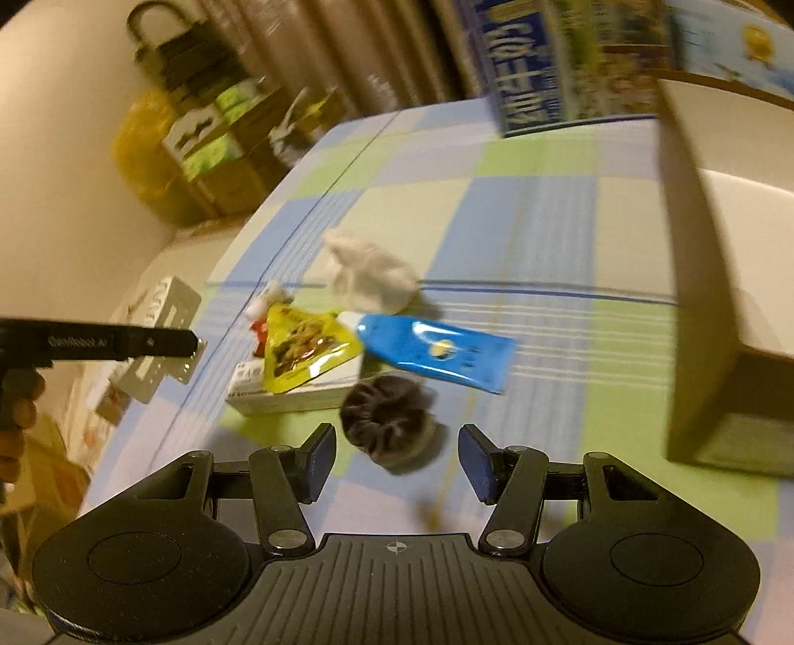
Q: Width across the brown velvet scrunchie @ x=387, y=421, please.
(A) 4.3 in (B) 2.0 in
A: B
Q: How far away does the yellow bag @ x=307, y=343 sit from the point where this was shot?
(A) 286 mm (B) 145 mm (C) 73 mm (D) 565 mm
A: A
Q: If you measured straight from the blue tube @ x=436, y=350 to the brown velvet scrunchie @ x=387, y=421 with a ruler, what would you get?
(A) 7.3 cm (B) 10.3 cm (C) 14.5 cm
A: A
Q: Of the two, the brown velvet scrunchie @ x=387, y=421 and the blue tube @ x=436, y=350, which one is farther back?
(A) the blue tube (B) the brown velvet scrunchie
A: A
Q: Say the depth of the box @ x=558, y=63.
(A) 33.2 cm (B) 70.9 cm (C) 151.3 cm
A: A
